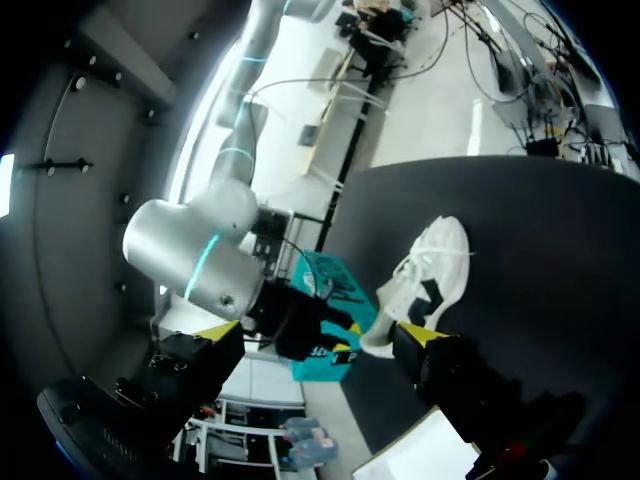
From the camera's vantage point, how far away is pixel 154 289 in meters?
2.655

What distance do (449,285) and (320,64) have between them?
396.0cm

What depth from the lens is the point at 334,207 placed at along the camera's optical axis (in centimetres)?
334.4

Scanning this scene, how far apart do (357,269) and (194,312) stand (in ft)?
12.424

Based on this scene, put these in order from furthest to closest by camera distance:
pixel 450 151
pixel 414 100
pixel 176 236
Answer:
pixel 414 100, pixel 450 151, pixel 176 236

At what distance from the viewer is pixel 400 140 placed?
78.14 inches

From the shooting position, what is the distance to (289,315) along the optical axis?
253 millimetres

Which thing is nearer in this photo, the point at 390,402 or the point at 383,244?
the point at 390,402

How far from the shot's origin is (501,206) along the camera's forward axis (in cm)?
25.2

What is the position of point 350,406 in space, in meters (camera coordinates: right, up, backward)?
(0.086, -0.469, -0.483)

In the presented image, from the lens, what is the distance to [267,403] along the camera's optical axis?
2.282 metres

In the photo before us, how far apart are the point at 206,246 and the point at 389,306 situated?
0.309 meters

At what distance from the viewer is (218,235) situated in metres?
0.248

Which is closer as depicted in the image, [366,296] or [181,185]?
[366,296]

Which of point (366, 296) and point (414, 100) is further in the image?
point (414, 100)

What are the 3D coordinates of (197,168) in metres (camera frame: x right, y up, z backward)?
(-1.891, 1.187, -2.677)

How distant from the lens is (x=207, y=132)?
8.359ft

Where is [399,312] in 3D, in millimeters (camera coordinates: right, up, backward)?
(137, -116, -339)

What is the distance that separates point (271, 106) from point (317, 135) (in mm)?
975

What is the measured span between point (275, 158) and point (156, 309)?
3265 millimetres

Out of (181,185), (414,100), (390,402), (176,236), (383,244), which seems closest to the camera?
(176,236)

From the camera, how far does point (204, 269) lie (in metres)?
0.214

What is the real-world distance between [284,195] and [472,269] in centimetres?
303.4
